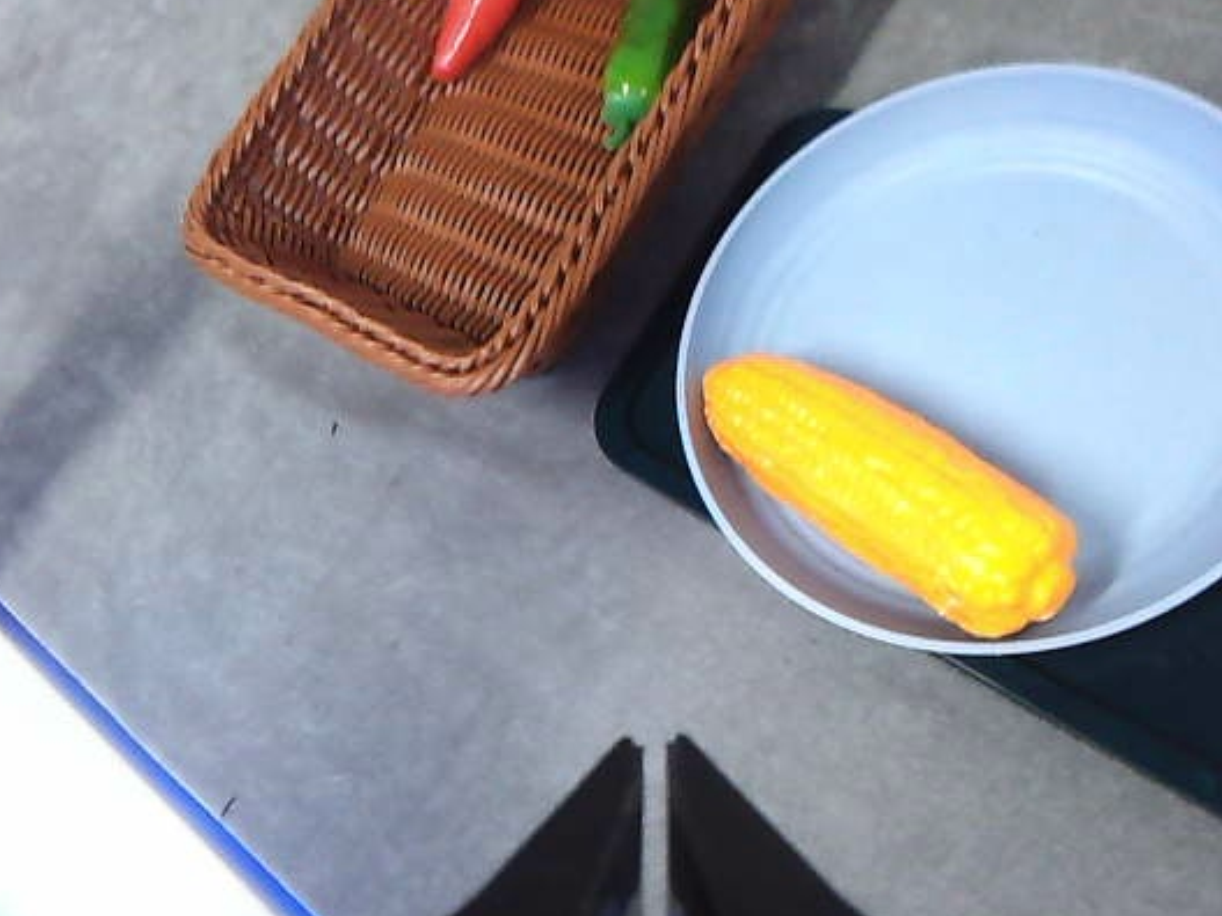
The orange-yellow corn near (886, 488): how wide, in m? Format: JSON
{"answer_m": 0.046}
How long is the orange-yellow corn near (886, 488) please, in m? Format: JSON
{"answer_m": 0.136}
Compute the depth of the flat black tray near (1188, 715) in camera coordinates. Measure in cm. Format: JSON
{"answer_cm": 29.6}
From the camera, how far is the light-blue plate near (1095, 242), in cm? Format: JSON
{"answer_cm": 35.2}
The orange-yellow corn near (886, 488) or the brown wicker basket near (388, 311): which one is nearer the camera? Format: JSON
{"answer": "orange-yellow corn"}
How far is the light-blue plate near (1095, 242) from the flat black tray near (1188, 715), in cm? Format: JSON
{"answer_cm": 15.8}
